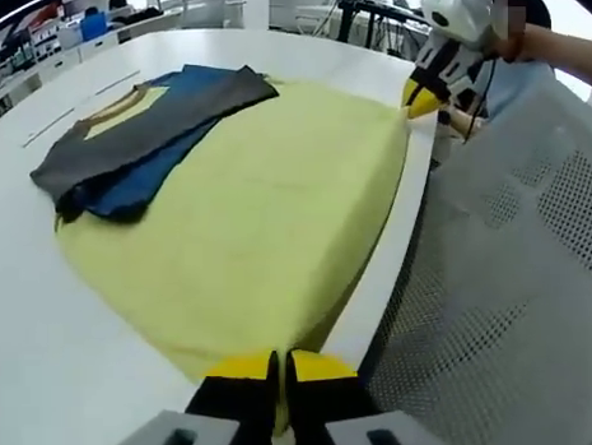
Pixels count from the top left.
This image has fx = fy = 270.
Q1. the depth at the spot at pixel (163, 216) (cm)? A rough figure will do. Digits only.
A1. 19

Q2. More than 10 cm between the camera and the spot at pixel (344, 186)? True or false?
A2. True

Q3. How far back from the lens is the spot at pixel (284, 279) (cm)? A rough figure will do. Digits only.
A3. 16

Q4. depth check: the spot at pixel (348, 142) beyond the spot at pixel (358, 367)? True or false?
A4. True

Q5. How far does the spot at pixel (56, 306) lie from the point of view of this shot (cm)? A rough figure will do. Digits only.
A5. 13

Q6. For the log: distance between the spot at pixel (284, 279) and the spot at pixel (163, 216) (cm)? A rough figure will do. Digits only.
A6. 11

Q7. Can you tell how far the spot at pixel (284, 259) is from the camera (cm)? A rough figure will do. Digits only.
A7. 17

Q8. Calculate the distance from the spot at pixel (56, 306) to the spot at pixel (344, 186). Give it in cm. A rough figure will do. Digits only.
A8. 24

